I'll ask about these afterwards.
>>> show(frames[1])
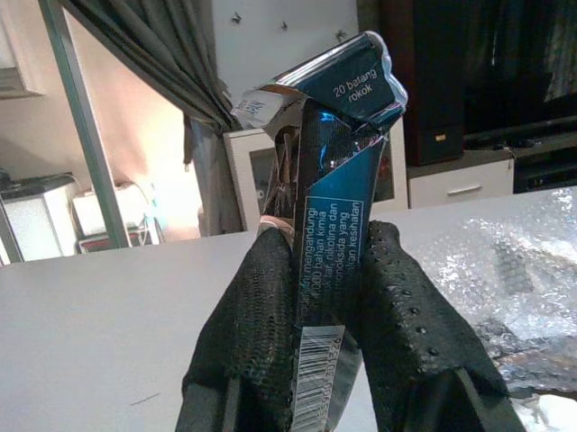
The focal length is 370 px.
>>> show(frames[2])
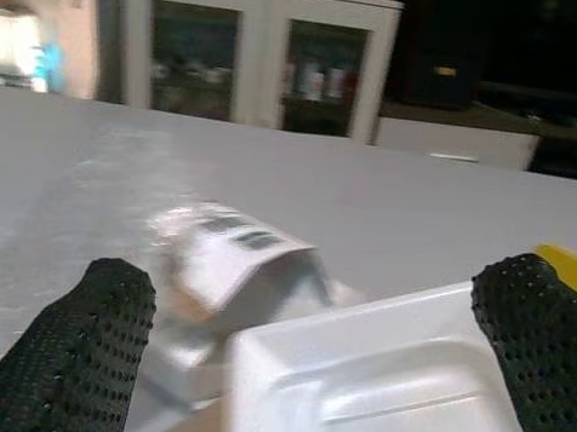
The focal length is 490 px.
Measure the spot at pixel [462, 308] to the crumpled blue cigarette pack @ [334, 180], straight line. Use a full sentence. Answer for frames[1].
Measured point to point, the spot at pixel [462, 308] and the crumpled blue cigarette pack @ [334, 180] are 23.6 cm apart.

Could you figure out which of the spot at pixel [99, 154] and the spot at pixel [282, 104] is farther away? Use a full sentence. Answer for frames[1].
Measured from the camera, the farther of the spot at pixel [99, 154] and the spot at pixel [282, 104] is the spot at pixel [99, 154].

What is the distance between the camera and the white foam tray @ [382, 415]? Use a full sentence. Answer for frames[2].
The image puts the white foam tray @ [382, 415] at a depth of 14.9 cm.

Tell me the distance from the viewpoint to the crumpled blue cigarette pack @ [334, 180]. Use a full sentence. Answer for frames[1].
The depth of the crumpled blue cigarette pack @ [334, 180] is 7.6 cm.

